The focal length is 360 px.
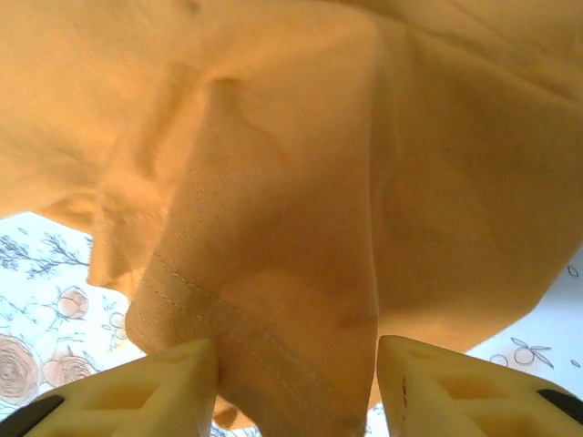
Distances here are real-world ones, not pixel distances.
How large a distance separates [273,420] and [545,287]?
0.107 metres

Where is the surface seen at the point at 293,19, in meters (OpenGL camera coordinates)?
(0.000, 0.059, -0.105)

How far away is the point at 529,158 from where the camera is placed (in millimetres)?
119

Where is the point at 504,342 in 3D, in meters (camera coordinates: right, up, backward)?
(0.079, -0.047, -0.133)

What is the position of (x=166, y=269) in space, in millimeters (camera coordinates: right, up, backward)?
(-33, -14, -93)

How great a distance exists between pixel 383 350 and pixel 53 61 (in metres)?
0.150

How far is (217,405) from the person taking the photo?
9.3cm

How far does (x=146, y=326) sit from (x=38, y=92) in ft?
0.349

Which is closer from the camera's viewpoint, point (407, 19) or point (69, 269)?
point (407, 19)

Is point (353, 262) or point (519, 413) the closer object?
point (519, 413)

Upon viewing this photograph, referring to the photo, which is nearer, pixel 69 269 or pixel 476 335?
pixel 476 335

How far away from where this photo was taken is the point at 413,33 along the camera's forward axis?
0.370 ft

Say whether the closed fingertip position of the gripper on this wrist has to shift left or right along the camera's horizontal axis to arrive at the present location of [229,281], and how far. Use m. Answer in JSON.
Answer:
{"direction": "left", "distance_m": 0.018}

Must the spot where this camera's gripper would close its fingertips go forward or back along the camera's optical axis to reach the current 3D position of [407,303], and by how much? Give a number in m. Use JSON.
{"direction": "forward", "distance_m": 0.030}

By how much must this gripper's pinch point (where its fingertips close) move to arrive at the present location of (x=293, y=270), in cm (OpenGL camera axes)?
(-0.1, 2.1, -0.5)

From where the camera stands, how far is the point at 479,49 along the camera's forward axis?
0.371 ft

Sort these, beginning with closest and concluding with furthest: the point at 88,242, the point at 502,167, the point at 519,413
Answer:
the point at 519,413, the point at 502,167, the point at 88,242

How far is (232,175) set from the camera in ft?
0.327

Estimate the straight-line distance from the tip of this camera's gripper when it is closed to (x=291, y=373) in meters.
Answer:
0.007

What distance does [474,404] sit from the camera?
6.0 centimetres

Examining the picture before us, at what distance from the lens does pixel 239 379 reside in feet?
0.290

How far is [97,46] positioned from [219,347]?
10.8cm

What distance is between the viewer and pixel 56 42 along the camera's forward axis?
0.417 ft

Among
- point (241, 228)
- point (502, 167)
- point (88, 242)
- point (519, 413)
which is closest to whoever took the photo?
point (519, 413)

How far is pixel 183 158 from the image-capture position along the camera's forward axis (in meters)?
0.120

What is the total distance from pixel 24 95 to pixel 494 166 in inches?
6.92

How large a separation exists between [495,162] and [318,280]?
74 millimetres
